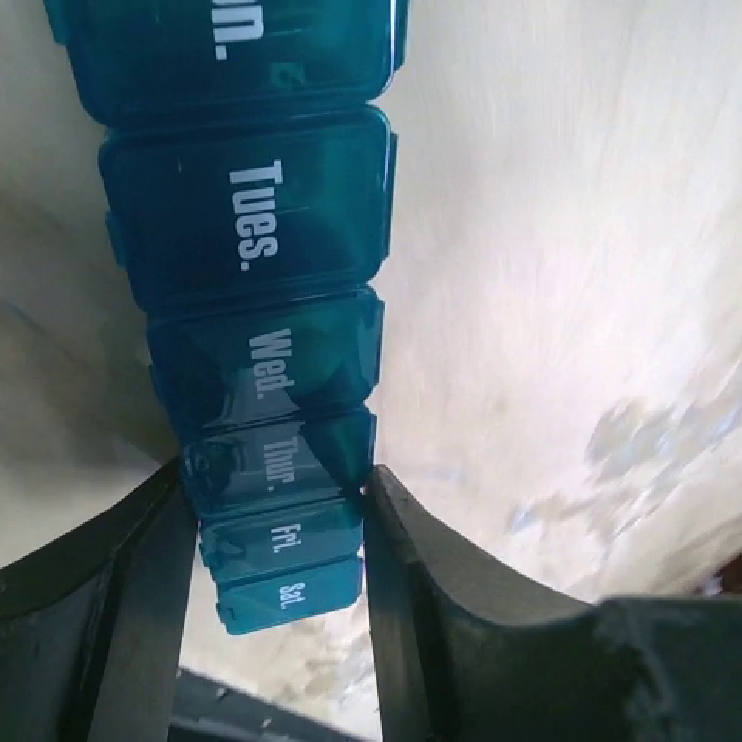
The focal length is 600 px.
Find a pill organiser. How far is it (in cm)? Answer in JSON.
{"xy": [152, 61], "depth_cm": 7.5}
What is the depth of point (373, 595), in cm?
12.1
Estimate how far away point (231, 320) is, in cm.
10.1
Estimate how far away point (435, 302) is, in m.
0.143
